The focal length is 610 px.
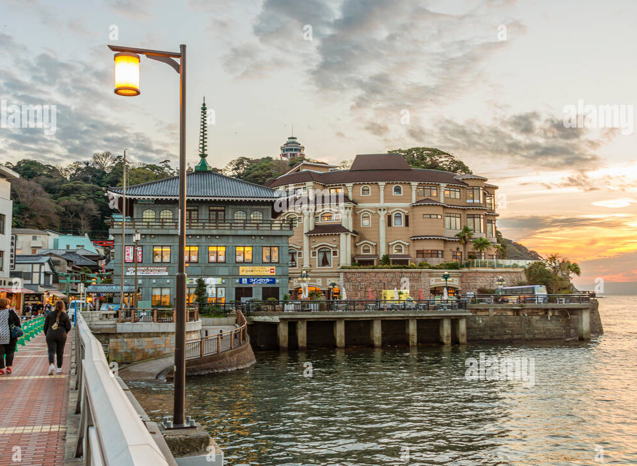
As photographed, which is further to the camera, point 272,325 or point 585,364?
point 272,325

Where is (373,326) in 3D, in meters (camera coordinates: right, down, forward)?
(4.56, 7.79, 51.34)

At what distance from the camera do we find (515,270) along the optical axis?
263 ft

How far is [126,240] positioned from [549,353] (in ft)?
127

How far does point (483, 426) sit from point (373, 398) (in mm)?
6417

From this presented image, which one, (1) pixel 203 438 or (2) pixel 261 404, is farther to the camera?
(2) pixel 261 404

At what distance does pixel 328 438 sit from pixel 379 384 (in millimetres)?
11857

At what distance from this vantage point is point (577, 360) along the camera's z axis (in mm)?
42774

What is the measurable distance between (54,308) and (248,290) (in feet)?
142

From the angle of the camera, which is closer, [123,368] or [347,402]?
[347,402]

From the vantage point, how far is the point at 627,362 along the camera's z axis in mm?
41853

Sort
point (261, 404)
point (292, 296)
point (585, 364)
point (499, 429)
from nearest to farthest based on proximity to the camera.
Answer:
point (499, 429) < point (261, 404) < point (585, 364) < point (292, 296)

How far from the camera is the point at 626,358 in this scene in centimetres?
4421

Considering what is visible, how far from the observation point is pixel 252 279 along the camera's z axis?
59.7 meters

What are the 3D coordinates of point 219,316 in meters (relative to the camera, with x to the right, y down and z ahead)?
(-7.64, 6.46, 47.33)

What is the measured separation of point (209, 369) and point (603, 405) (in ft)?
62.0

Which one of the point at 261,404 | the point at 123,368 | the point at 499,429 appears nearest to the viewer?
the point at 499,429

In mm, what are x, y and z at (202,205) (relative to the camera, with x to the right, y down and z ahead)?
(-11403, -2675, 60321)

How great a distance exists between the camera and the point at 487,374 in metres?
35.1

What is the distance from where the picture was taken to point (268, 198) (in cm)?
6064

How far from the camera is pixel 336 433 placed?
2049 centimetres

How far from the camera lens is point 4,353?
53.5 ft

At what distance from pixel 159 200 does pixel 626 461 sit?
4879cm
